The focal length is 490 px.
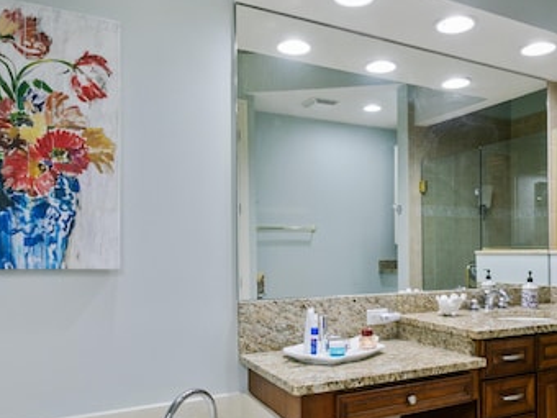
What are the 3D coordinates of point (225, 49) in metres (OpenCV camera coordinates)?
(-0.21, -0.65, 2.16)

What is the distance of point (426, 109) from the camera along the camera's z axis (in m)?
2.62

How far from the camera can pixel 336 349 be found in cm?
188

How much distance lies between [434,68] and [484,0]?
1.69 ft

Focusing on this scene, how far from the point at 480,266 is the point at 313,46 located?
152 centimetres

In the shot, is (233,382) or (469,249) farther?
(469,249)

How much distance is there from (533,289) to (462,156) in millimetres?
884

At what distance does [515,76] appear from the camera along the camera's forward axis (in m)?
2.85

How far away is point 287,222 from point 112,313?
0.82m

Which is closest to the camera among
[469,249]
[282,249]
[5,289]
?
[5,289]

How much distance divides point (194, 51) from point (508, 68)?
181cm

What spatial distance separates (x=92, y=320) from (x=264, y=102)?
1150 mm

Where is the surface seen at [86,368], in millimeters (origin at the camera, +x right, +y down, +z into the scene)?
(-686, 579, 1840)

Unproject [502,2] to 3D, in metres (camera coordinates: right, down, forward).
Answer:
(1.00, -0.92, 2.18)

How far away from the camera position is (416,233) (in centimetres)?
255

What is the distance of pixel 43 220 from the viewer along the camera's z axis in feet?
5.94

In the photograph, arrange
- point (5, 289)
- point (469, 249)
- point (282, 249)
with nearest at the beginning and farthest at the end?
point (5, 289) < point (282, 249) < point (469, 249)

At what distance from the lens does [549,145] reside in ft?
9.52

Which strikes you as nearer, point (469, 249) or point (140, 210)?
point (140, 210)

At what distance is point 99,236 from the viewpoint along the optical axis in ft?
6.14

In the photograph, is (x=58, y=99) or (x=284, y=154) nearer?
(x=58, y=99)

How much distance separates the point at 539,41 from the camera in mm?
2427

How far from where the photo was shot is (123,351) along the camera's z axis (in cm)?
189
